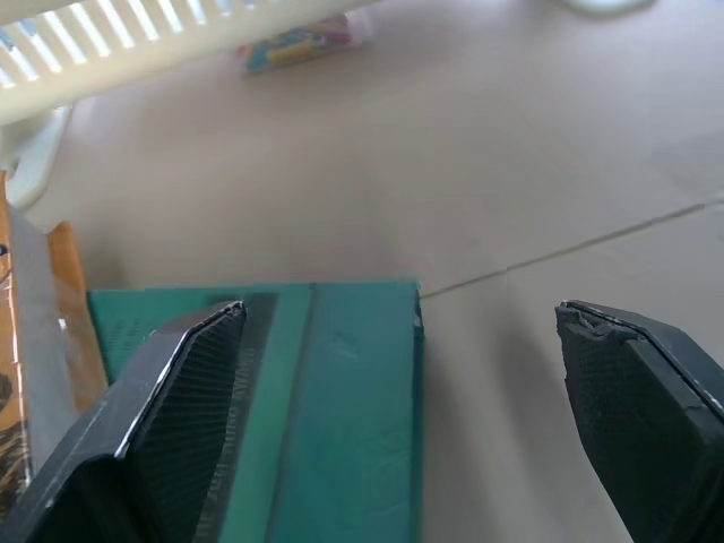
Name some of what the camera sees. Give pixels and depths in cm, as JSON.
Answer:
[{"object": "teal book", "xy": [329, 407], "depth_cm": 10.6}]

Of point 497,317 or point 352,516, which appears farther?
point 497,317

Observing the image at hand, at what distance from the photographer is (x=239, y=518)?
0.095 meters

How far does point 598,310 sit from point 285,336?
0.245 feet

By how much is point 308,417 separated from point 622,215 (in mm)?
118

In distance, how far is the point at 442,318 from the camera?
137 millimetres

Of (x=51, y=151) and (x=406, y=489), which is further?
(x=51, y=151)

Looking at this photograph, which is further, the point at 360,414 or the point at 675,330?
the point at 360,414

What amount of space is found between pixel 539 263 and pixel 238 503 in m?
0.108

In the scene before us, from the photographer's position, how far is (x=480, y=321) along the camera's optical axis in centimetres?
13.3

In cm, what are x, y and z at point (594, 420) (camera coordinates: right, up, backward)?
(4.4, -2.7, -8.2)

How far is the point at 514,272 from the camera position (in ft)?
0.460

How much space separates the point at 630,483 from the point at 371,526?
0.048 m

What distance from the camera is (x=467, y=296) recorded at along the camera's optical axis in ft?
0.455

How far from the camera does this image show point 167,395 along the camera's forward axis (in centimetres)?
6.3

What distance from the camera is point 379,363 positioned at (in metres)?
0.110

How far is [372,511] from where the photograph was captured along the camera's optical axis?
9.0 centimetres

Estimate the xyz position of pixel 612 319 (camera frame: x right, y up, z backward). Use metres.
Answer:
(0.047, -0.009, -0.081)
